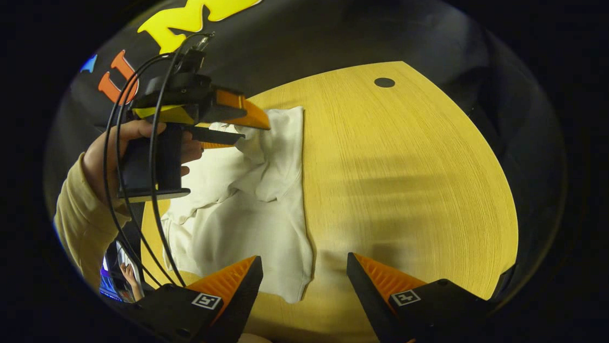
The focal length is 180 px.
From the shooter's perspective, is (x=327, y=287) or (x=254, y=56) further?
(x=254, y=56)

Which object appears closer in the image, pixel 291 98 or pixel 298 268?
pixel 298 268

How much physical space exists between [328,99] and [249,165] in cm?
27.1

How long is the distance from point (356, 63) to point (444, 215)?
553mm

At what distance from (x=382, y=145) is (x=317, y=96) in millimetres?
253

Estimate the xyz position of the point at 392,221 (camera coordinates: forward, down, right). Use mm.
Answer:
(225, 83, 130)

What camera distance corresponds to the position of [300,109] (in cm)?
40.1

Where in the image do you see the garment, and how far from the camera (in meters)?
(259,230), 0.281 meters

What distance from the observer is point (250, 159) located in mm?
343

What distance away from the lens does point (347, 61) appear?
1.482 feet

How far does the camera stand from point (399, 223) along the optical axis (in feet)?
0.720

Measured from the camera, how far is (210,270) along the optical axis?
10.39 inches

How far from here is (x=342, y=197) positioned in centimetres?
27.2

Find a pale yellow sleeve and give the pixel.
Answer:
(80, 218)

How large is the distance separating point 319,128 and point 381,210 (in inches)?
9.05

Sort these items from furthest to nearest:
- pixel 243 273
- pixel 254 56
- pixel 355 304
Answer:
1. pixel 254 56
2. pixel 355 304
3. pixel 243 273

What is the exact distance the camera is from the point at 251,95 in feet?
1.820

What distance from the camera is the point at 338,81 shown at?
0.446 meters

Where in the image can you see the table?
(417,185)

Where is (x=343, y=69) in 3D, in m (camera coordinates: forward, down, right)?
(0.477, -0.383, 0.129)
